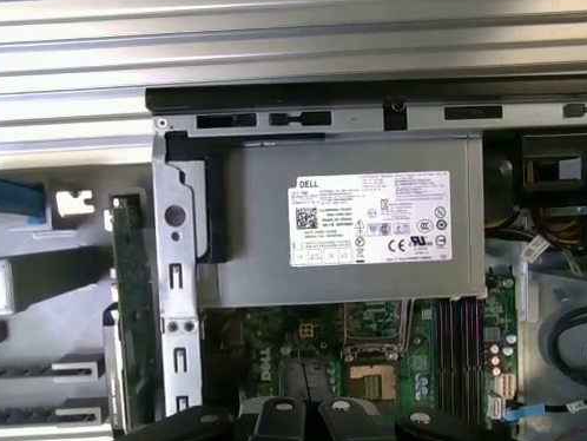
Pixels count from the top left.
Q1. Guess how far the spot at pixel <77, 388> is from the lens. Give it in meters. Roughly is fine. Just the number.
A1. 0.36

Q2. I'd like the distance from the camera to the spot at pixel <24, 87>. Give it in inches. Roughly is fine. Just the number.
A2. 14

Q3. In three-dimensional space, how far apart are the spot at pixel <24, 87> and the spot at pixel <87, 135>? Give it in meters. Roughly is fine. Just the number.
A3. 0.06

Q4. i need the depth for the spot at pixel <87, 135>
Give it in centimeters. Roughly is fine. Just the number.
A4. 37

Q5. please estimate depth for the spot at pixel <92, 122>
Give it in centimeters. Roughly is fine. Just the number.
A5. 37

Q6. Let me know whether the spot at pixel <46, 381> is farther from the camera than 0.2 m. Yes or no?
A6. yes

